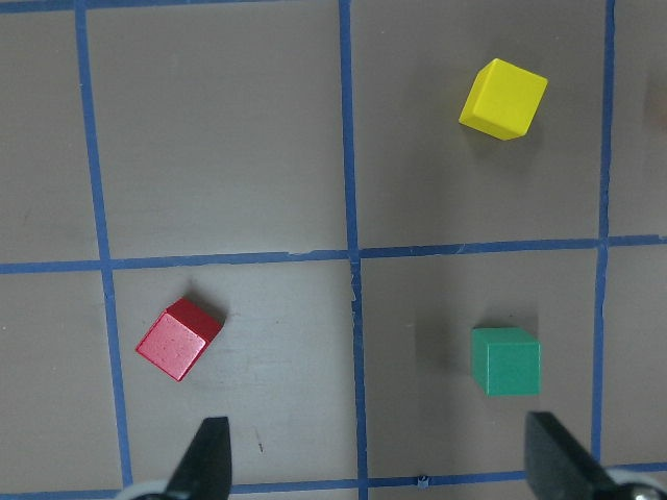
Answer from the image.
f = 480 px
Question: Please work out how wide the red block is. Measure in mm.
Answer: About 49 millimeters.

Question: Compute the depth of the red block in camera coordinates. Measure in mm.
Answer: About 432 millimeters.

